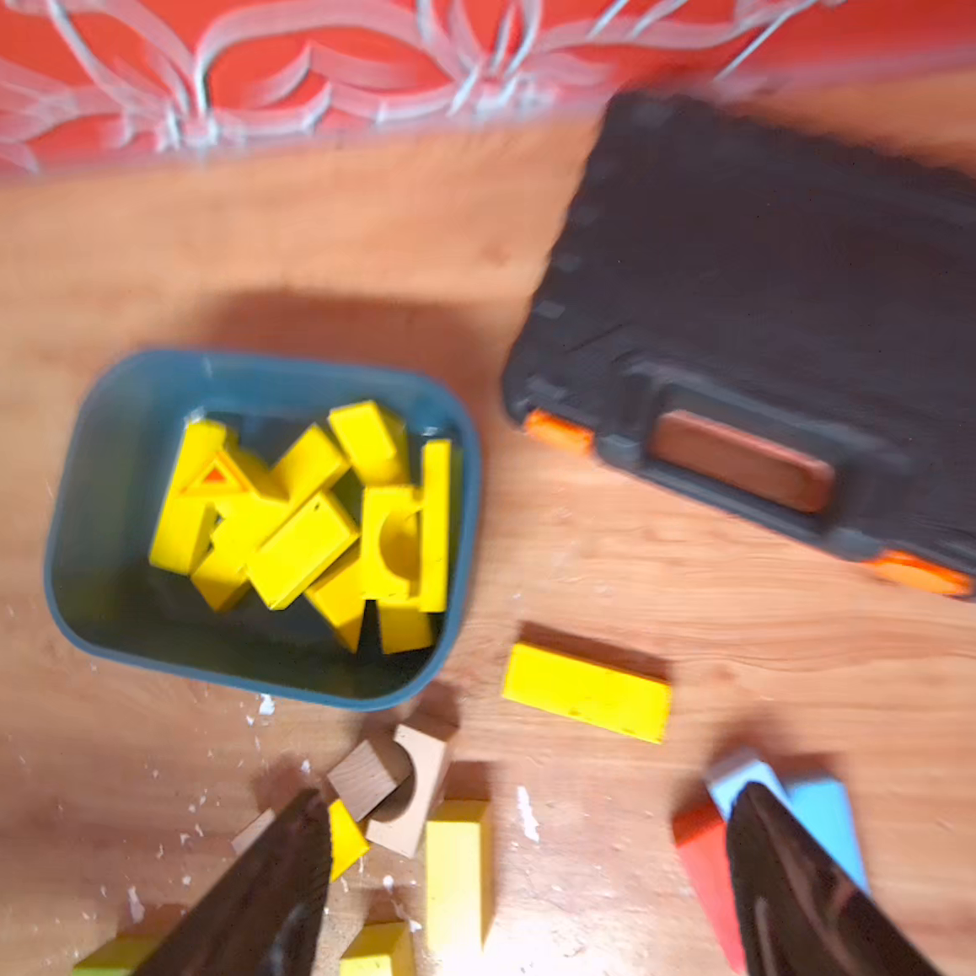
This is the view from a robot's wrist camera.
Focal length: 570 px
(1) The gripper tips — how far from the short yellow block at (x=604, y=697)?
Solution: ~9.1 inches
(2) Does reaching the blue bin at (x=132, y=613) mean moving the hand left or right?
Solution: left
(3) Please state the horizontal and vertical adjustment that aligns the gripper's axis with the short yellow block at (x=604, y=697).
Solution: 1.4 inches right and 5.8 inches down
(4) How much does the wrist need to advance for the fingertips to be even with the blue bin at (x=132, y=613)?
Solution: ~8.6 inches
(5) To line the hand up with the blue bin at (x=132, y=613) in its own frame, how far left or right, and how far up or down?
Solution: 9.9 inches left and 5.1 inches down
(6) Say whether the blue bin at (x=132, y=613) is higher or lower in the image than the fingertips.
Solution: higher
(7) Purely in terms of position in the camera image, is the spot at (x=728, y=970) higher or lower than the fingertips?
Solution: lower
